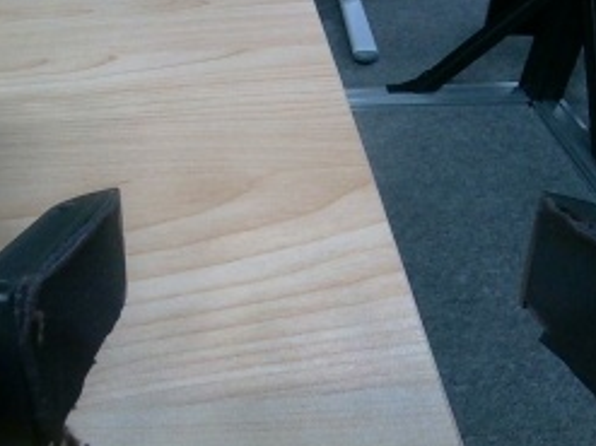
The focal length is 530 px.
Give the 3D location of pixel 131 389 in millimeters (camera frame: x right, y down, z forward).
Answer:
(-42, 42, 132)

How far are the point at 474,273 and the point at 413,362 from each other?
0.859 m

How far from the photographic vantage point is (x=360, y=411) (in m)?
0.130

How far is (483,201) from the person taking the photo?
108.0 cm

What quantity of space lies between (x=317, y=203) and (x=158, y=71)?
0.379 ft

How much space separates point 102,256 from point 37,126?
15.5cm

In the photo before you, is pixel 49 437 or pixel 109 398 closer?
pixel 49 437

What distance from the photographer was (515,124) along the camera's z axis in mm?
1269

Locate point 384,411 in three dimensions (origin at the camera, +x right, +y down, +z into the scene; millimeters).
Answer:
(21, 46, 131)

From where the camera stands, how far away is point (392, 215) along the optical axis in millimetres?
1043

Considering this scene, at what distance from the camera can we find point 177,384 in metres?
0.134

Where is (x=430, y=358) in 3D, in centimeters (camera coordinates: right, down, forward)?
(3.5, 3.5, 14.1)

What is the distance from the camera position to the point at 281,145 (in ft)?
0.670

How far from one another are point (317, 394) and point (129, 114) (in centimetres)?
14.4

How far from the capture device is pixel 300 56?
0.255 metres

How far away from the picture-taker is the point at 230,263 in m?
0.162

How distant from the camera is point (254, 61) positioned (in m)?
0.251

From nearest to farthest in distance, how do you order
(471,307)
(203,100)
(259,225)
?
(259,225), (203,100), (471,307)

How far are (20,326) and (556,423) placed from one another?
848mm

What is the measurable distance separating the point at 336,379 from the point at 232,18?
21.9cm

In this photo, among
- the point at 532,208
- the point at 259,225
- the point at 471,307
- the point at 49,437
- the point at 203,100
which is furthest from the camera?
the point at 532,208

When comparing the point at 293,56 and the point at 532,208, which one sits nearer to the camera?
the point at 293,56

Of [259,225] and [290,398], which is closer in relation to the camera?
[290,398]
